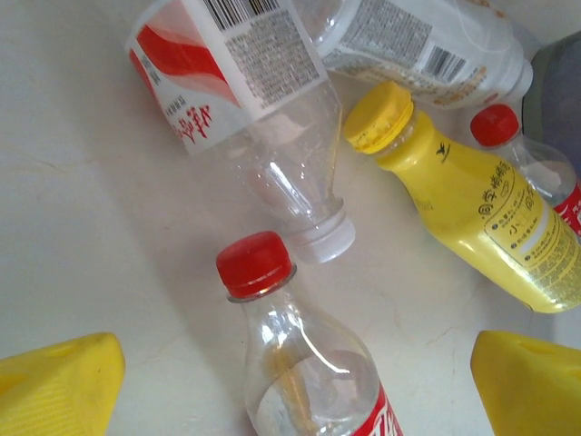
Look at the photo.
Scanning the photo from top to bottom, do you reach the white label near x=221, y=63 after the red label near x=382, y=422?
No

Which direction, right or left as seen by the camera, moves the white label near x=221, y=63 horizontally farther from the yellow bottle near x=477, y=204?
Left

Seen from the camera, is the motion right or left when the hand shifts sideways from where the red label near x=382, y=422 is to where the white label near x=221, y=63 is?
Left

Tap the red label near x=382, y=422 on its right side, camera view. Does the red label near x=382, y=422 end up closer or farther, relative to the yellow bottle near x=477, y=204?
Farther

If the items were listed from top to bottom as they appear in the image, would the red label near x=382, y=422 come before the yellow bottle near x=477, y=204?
No

